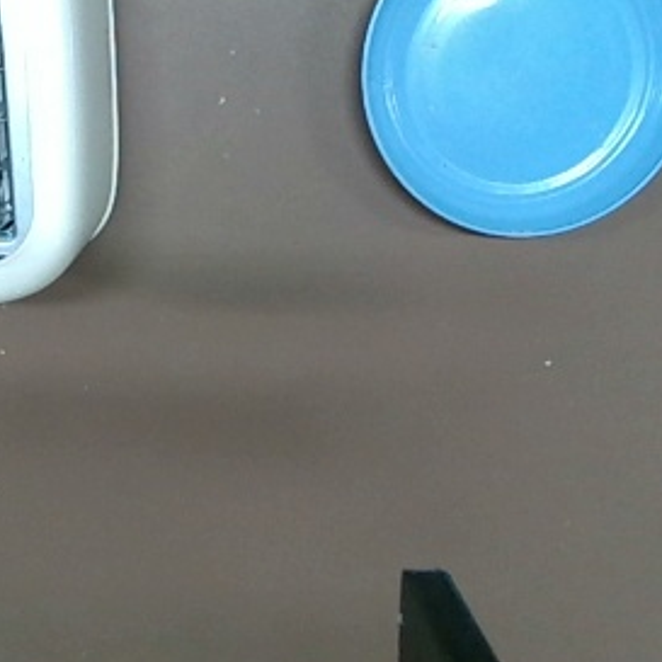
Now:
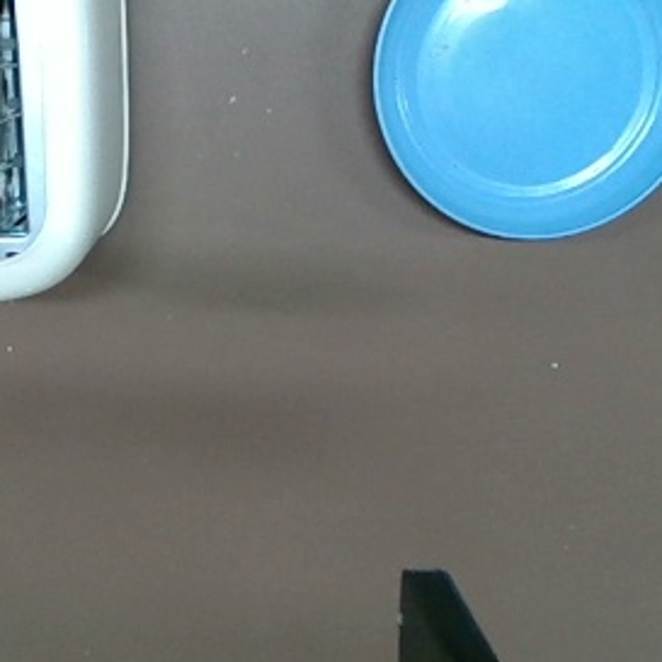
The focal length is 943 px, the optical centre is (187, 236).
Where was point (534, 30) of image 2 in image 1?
[523, 27]
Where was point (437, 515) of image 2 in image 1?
[432, 513]
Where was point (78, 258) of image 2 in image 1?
[68, 260]
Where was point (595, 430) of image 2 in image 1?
[589, 427]
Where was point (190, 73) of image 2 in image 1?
[179, 75]
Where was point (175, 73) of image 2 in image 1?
[164, 75]
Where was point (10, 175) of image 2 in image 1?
[0, 179]
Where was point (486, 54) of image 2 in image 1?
[474, 52]
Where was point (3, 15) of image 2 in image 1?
out of view
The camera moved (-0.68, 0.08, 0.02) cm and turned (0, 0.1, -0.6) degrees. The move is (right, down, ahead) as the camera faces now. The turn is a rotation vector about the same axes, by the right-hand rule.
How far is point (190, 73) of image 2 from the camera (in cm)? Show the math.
Same point in image 1: (179, 75)
Lens distortion: small
Corrected for the turn = (179, 75) rotated by (0, -0.1, 0.6) degrees = (179, 75)
Disparity in x = 179 − 190 = -11 px
Pixels from centre = 179 − 187 = -8 px
Depth = (focal length × move right − pixels from centre × move ahead) / disparity = (943 × (-0.68) − (-8) × 0.02) / (-11) = (-641.24 − (-0.16)) / (-11) = -641.08 / (-11) = 58.3 cm
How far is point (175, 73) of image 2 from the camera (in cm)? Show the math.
Same point in image 1: (164, 75)
Lens distortion: small
Corrected for the turn = (164, 75) rotated by (0, -0.1, 0.6) degrees = (164, 75)
Disparity in x = 164 − 175 = -11 px
Pixels from centre = 164 − 187 = -23 px
Depth = (focal length × move right − pixels from centre × move ahead) / disparity = (943 × (-0.68) − (-23) × 0.02) / (-11) = (-641.24 − (-0.46)) / (-11) = -640.78 / (-11) = 58.3 cm
